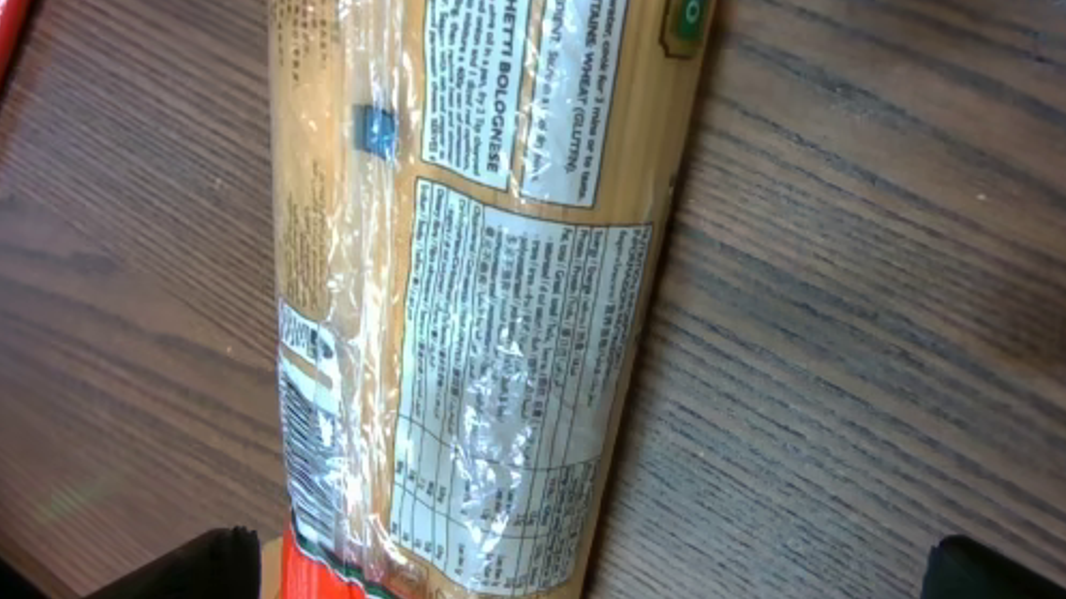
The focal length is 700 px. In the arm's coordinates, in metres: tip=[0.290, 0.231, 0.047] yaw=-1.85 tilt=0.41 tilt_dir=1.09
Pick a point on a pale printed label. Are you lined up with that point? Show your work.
Pale printed label: pixel (522, 293)
Going straight down, the gripper lands at: (702, 397)
Offset right in the picture: about -0.024 m
Offset up in the picture: about 0.029 m
Picture right, in the arm's axes = (cos(yaw), sin(yaw)) = (cos(-1.85), sin(-1.85)) = (-0.276, -0.961)
Picture up, in the arm's axes = (-sin(yaw), cos(yaw)) = (0.961, -0.276)
Move = offset right * picture right + offset up * picture up = -0.024 * (-0.276, -0.961) + 0.029 * (0.961, -0.276) = (0.034, 0.015) m
New position = tip + move = (0.290, 0.231) + (0.034, 0.015) = (0.324, 0.246) m
Distance to move = sqrt(0.034^2 + 0.015^2) = 0.037 m
Lined up (within 0.02 m)? 0.037 >= 0.02, so no
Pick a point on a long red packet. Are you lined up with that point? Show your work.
Long red packet: pixel (3, 1)
Going straight down, the gripper lands at: (702, 397)
Offset right in the picture: about -0.193 m
Offset up in the picture: about 0.080 m
Picture right, in the arm's axes = (cos(yaw), sin(yaw)) = (cos(-1.85), sin(-1.85)) = (-0.276, -0.961)
Picture up, in the arm's axes = (-sin(yaw), cos(yaw)) = (0.961, -0.276)
Move = offset right * picture right + offset up * picture up = -0.193 * (-0.276, -0.961) + 0.080 * (0.961, -0.276) = (0.130, 0.163) m
New position = tip + move = (0.290, 0.231) + (0.130, 0.163) = (0.420, 0.394) m
Distance to move = sqrt(0.130^2 + 0.163^2) = 0.208 m
Lined up (within 0.02 m)? 0.208 >= 0.02, so no
